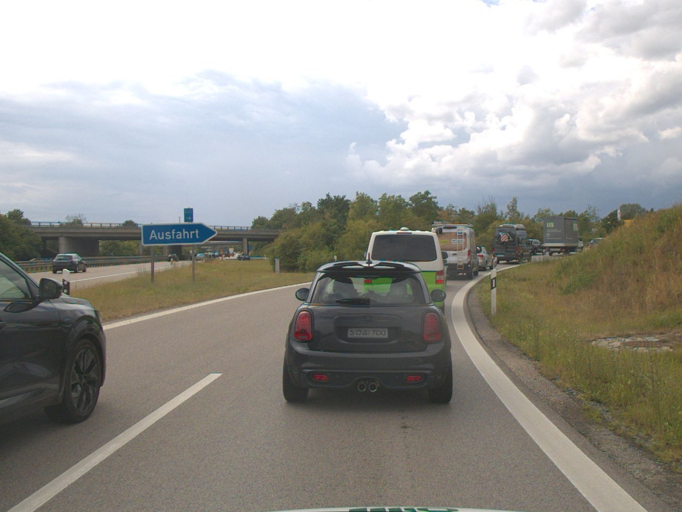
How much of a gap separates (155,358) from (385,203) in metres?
67.8

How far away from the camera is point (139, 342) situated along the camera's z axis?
11656mm

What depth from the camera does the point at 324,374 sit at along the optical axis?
6.71 m

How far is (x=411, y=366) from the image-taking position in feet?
21.6

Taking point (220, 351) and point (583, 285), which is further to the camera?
point (583, 285)

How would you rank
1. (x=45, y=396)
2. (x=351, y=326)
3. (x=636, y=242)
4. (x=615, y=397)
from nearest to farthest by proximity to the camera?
(x=45, y=396)
(x=351, y=326)
(x=615, y=397)
(x=636, y=242)

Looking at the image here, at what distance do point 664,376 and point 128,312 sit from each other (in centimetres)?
1215

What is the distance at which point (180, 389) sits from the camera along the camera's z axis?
779cm

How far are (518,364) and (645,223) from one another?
68.7ft

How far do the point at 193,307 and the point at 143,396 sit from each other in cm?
1084

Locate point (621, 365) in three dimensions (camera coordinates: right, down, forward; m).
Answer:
(3.63, 1.35, 8.80)

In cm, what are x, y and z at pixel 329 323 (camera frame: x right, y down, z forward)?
(-11, 62, 671)

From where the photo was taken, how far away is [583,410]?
7.04m

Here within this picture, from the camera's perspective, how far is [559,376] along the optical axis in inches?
344

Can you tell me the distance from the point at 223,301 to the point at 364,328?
1428cm

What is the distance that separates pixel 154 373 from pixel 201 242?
24.4m

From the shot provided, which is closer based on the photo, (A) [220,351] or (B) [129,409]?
(B) [129,409]

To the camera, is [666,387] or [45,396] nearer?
[45,396]

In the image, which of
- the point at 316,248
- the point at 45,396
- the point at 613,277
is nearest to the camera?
the point at 45,396

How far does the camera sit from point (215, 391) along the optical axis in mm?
7650

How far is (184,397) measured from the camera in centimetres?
735

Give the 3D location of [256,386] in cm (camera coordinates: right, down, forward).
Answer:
(-95, 141, 785)

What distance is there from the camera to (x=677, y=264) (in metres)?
17.0
